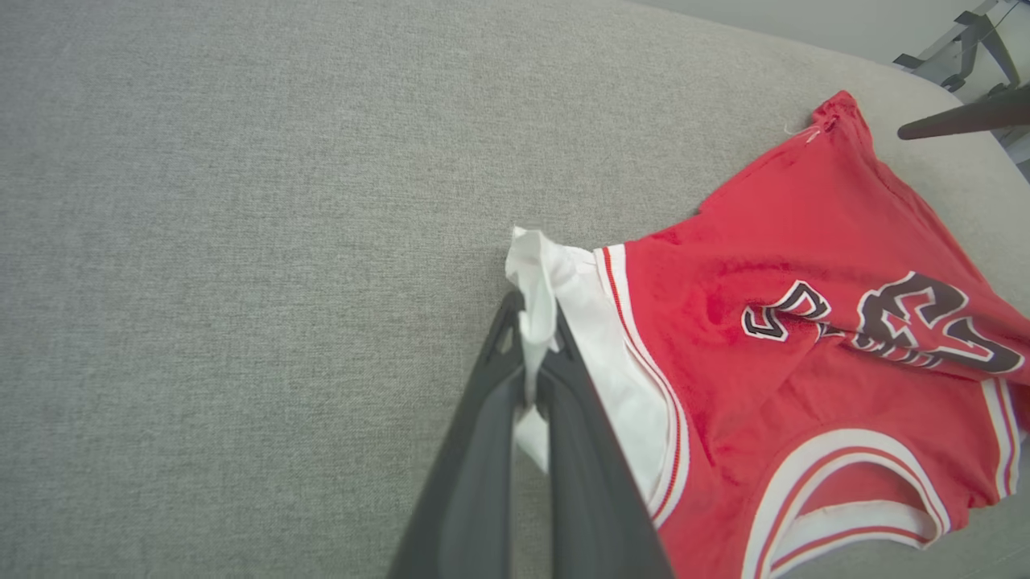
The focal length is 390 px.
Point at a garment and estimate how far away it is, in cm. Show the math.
Pixel: (827, 340)
Edges: (700, 211), (917, 546)
Size in the image = √((917 - 700)² + (546 - 211)²) = 399 px
True size ≈ 23.5 cm
Depth = focal length · true size / size in the image = 390 · 23.5 / 399 = 23.0 cm
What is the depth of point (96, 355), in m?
0.151
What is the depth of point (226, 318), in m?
0.167
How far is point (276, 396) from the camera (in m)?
0.161
